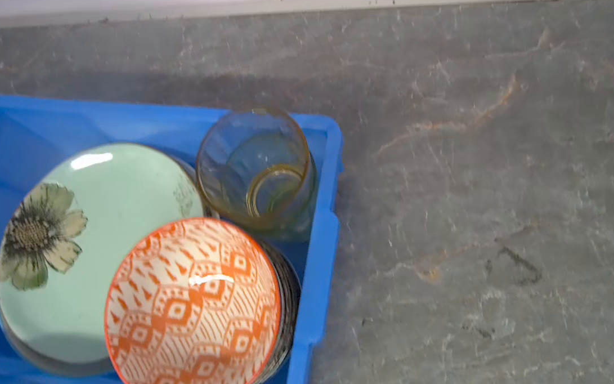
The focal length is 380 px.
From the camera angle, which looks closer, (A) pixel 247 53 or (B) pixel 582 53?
(B) pixel 582 53

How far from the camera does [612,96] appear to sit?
36.9 cm

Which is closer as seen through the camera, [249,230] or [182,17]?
[249,230]

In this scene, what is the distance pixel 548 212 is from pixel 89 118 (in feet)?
1.469

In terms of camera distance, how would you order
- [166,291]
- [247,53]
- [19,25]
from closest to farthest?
1. [166,291]
2. [247,53]
3. [19,25]

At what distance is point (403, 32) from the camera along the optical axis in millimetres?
446

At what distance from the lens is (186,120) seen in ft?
1.144

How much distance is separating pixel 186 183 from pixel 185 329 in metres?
0.145

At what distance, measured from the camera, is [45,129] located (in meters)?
0.427

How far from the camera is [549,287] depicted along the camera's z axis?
0.325m

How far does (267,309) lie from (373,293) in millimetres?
123

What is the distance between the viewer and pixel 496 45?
415mm

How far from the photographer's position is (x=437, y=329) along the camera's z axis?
335 mm

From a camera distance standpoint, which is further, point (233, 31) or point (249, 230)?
point (233, 31)

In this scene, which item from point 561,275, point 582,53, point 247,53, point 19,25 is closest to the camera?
point 561,275

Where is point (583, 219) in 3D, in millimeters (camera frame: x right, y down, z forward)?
(262, 25, 337)

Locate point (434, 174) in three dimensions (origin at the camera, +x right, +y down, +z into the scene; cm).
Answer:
(13.4, -1.7, 38.3)

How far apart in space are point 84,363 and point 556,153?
47.4 centimetres

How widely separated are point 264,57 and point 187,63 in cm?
10.2

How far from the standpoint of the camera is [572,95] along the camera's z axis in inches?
14.88

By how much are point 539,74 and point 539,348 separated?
0.867 ft

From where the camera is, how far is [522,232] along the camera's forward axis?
34.6cm

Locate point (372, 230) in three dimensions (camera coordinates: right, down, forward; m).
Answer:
(0.068, 0.037, 0.377)
